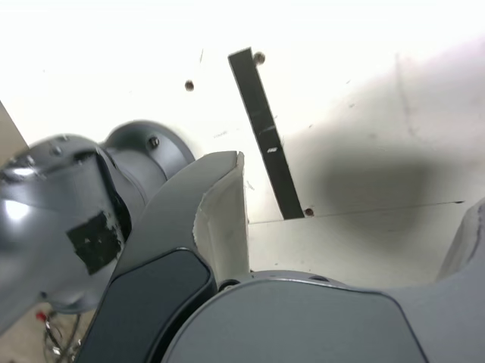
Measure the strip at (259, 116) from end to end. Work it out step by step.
Physical size ≈ 14.9 cm
Endpoints: (238, 51), (292, 219)
Size in the image = √((292 − 238)² + (219 − 51)²) = 176 px
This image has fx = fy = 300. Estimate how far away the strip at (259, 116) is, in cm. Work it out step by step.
Distance from the camera = focal length × physical size ÷ size in the image = 300 × 14.9 ÷ 176 = 25.4 cm
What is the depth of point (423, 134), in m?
0.205
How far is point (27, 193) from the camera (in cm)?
17.6
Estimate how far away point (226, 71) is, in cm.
23.0
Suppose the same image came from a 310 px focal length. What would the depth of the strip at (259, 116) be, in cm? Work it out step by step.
Distance from the camera = focal length × physical size ÷ size in the image = 310 × 14.9 ÷ 176 = 26.2 cm
